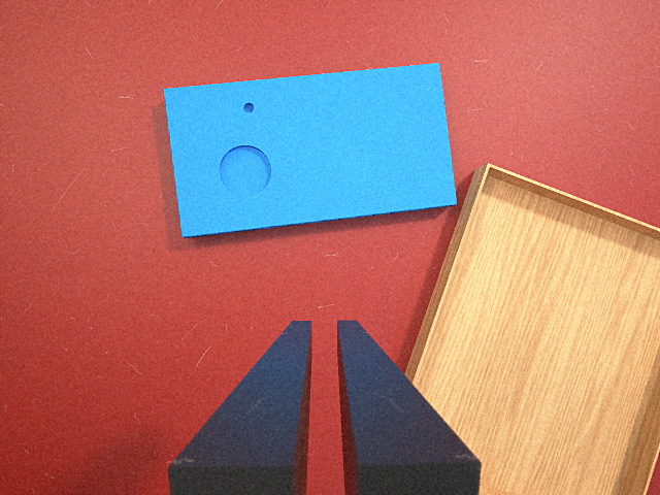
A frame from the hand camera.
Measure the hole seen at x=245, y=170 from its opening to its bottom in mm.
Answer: 4 millimeters
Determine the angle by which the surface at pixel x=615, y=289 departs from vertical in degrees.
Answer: 90°
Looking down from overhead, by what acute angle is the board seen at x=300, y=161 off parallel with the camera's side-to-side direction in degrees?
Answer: 7°
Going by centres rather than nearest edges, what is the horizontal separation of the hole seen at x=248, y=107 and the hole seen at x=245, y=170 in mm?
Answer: 38 millimeters
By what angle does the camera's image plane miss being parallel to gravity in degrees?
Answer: 86°
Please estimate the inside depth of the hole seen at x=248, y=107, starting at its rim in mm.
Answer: 4 millimeters
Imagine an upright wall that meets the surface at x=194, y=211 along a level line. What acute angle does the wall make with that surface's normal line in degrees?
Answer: 0°
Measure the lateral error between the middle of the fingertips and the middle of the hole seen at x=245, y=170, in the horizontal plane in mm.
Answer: 89 millimeters
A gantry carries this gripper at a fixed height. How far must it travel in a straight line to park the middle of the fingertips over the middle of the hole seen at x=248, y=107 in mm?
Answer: 123 millimeters
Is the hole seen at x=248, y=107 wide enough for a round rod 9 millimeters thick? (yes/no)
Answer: No
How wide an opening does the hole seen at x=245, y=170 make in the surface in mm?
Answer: 31 millimeters
